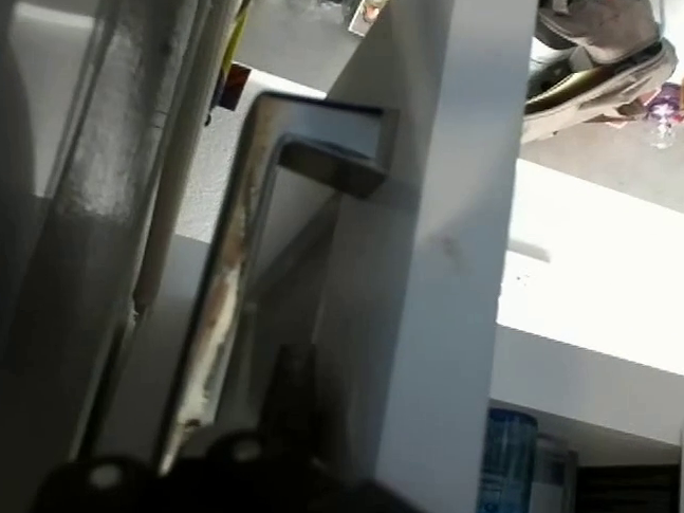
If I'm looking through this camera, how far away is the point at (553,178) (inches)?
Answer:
39.4in
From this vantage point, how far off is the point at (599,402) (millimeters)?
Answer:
573mm
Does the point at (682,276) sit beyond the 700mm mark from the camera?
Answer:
yes
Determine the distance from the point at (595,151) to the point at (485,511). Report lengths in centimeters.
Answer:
62.1cm
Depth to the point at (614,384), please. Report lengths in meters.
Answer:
0.580m
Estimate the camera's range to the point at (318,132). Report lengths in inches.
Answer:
6.1in
